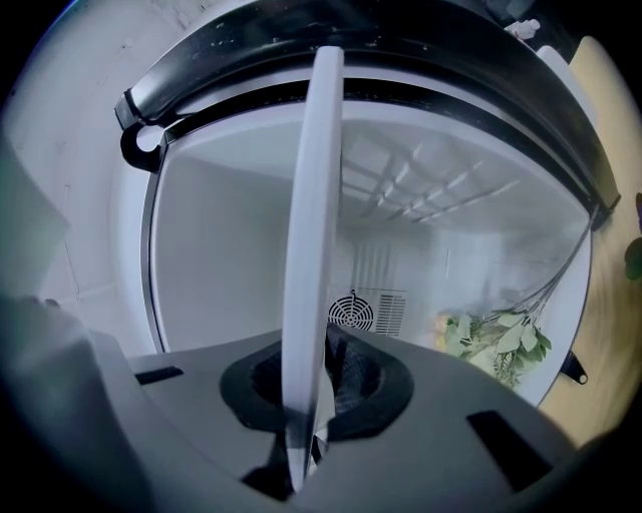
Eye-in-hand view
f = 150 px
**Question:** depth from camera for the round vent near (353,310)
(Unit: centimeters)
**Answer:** That's 23.3 cm.

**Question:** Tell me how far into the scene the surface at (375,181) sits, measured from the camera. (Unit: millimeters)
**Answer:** Approximately 117 mm.

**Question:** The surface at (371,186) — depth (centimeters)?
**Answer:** The surface at (371,186) sits about 12.5 cm away.

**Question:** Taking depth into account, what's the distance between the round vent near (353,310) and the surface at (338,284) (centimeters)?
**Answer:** It comes to 5.0 cm.

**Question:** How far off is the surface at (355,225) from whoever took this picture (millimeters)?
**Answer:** 226 mm from the camera.

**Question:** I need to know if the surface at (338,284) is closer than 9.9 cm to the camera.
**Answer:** No.

